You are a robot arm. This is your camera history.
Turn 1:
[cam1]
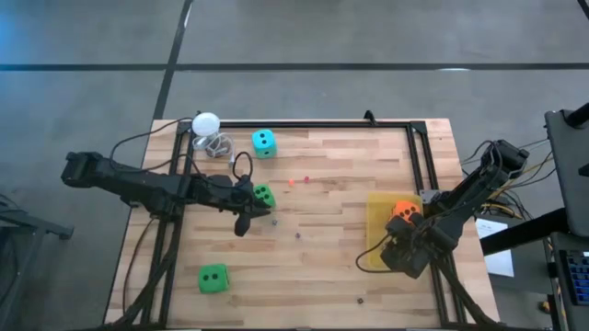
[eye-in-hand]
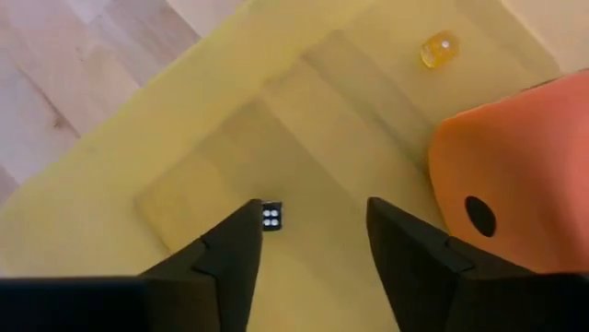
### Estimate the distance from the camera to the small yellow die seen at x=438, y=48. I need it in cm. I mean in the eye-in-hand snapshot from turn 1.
The depth is 16 centimeters.

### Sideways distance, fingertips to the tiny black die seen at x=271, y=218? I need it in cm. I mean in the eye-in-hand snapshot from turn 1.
2 centimeters to the left, more or less.

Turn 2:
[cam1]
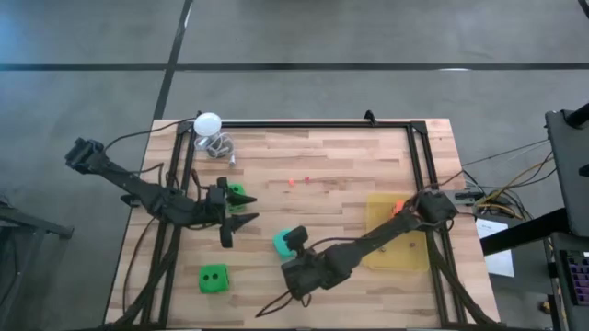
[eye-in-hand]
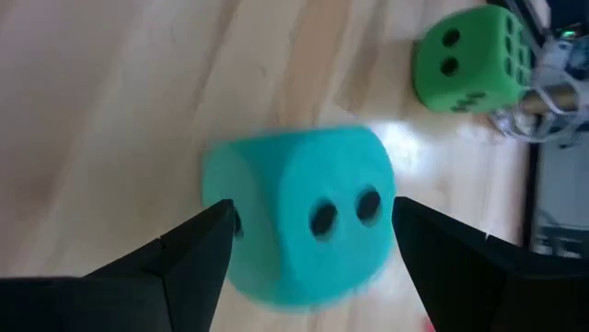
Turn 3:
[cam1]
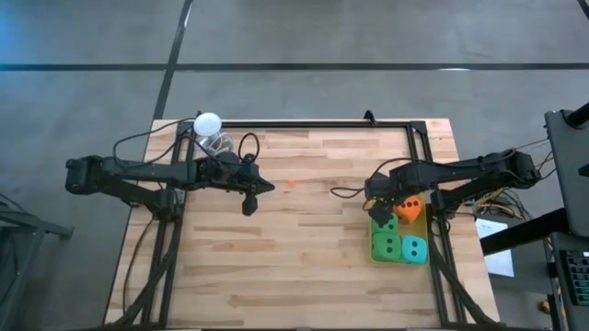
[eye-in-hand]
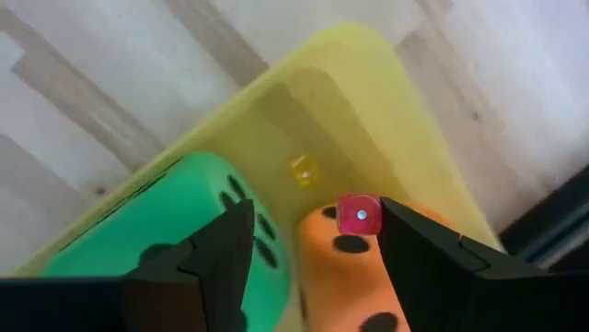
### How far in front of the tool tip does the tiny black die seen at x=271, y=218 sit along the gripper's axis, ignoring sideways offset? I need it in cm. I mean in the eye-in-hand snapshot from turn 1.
Roughly 4 centimeters.

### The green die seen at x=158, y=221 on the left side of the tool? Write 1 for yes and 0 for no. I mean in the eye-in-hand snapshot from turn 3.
1

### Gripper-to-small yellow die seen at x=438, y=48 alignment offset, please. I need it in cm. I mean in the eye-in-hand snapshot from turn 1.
7 centimeters to the right and 6 centimeters up, roughly.

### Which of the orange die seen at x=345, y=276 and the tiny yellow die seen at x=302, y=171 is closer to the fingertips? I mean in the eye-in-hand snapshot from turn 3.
That would be the orange die.

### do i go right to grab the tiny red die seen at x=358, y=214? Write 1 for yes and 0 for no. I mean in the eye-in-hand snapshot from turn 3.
1

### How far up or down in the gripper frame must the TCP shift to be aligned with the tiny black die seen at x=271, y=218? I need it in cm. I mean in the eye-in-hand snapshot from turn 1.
Shift 3 centimeters down to line up.

